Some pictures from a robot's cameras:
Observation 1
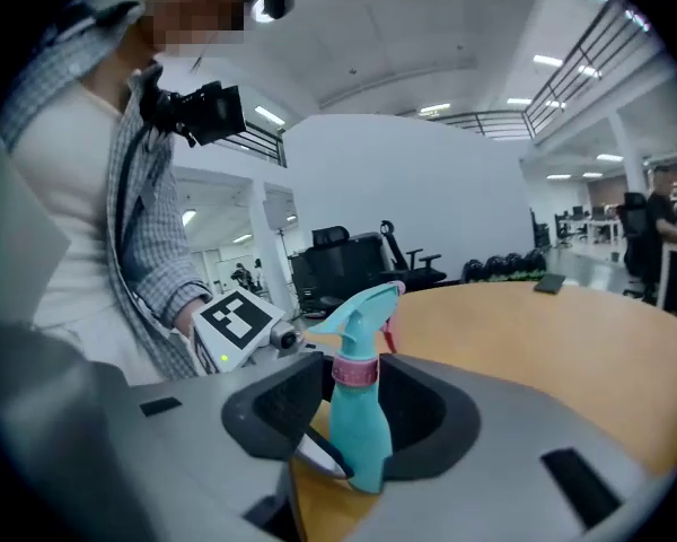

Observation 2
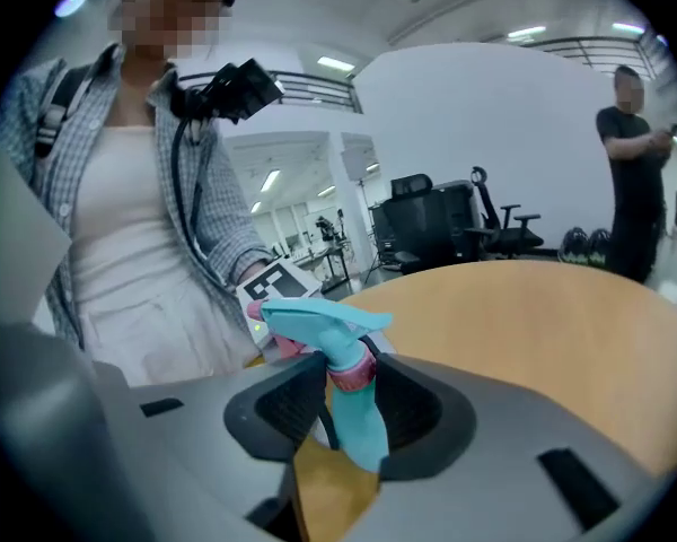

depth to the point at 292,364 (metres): 0.09
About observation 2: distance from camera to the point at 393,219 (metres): 1.33
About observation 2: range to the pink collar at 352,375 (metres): 0.10
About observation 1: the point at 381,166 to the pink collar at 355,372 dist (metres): 2.83
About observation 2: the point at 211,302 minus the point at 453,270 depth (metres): -0.21
